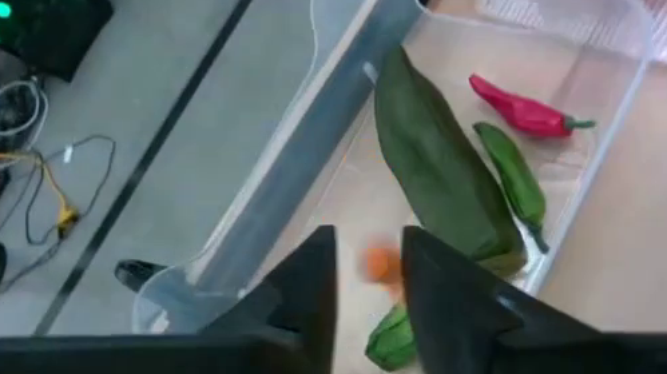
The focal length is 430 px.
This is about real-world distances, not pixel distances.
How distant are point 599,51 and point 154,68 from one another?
1.94 m

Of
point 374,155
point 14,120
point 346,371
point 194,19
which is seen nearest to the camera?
point 346,371

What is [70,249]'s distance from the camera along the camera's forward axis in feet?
5.86

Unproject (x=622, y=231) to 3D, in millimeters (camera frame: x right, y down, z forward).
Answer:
(124, 19, 186)

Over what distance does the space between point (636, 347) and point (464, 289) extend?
3.7 cm

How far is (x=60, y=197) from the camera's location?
191.5cm

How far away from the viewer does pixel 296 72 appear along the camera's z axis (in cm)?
146.3

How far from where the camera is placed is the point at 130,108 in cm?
186.0

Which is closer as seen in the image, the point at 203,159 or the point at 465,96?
the point at 465,96

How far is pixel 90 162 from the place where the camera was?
188.7 cm

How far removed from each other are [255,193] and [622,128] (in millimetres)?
188

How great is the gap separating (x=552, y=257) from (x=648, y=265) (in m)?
0.04

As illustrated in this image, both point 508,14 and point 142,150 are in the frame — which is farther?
point 142,150

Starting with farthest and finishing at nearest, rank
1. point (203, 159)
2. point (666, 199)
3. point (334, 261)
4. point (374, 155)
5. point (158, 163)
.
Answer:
point (158, 163) → point (203, 159) → point (374, 155) → point (666, 199) → point (334, 261)

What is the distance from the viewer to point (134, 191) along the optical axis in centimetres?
169.1

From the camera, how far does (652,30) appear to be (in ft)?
0.67

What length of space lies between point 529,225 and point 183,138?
1606mm

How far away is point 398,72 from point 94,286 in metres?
1.77

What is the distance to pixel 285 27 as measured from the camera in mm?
1552

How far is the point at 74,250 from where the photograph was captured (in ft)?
5.82

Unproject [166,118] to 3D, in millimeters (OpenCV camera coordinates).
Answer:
(-673, -277, 1724)

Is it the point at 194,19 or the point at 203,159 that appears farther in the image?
the point at 194,19

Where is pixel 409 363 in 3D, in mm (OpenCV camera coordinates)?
(36, 85, 210)
